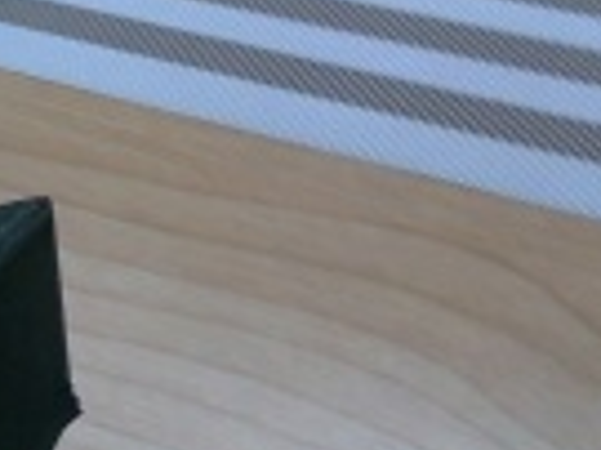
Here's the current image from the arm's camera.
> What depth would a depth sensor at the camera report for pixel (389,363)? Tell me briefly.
Maybe 18.8 cm.
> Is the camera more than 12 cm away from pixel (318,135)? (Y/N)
Y
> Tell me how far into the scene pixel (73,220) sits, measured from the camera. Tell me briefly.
The depth is 21.8 cm.
